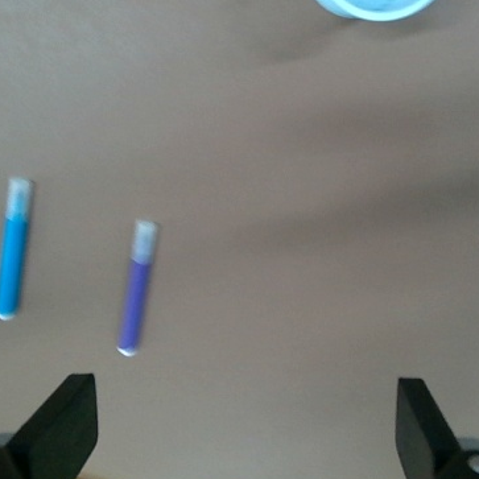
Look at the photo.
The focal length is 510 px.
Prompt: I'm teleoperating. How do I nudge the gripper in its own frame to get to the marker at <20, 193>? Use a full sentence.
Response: Relative to the gripper's fingertips, the marker at <20, 193> is positioned 21.2 centimetres left, 3.6 centimetres up and 27.6 centimetres forward.

